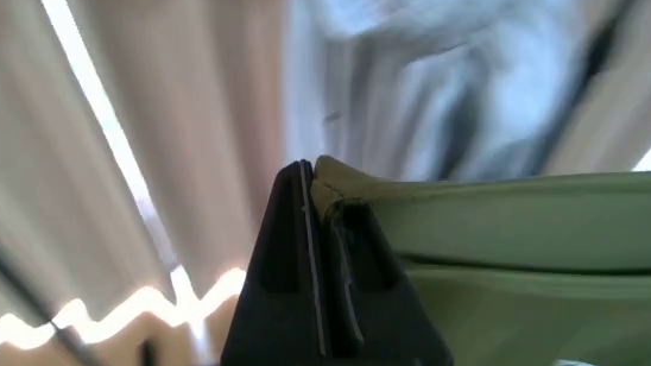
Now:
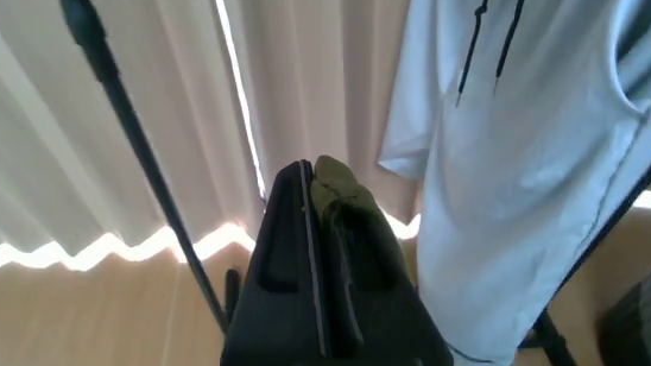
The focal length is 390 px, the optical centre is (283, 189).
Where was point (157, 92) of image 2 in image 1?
[37, 174]
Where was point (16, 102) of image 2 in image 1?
out of view
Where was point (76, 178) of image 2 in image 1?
out of view
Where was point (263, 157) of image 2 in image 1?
[165, 225]
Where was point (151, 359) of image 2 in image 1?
out of view
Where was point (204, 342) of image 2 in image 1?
out of view
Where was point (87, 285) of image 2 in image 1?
out of view
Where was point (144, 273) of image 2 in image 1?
[51, 355]
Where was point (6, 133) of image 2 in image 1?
out of view
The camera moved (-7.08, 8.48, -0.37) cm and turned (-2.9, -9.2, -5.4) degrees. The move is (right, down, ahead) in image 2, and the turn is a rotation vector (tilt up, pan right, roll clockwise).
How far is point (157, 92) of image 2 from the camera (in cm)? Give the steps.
Same point in image 1: (37, 174)
Lens distortion: small
With the camera's turn undone = (37, 174) rotated by (2.9, 9.2, 5.4) degrees = (119, 138)
Disparity in y = 138 - 92 = 46 px
Pixels from centre = 138 - 189 = -51 px
Depth = (focal length * move down - pixels from centre * move ahead) / disparity = (390 * 8.48 - (-51) * (-0.37)) / 46 = (3307.2 - 18.87) / 46 = 3288.33 / 46 = 71.5 cm
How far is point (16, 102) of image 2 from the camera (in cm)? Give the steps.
Same point in image 1: out of view, so can't triangulate
Depth ≈ 72.1 cm
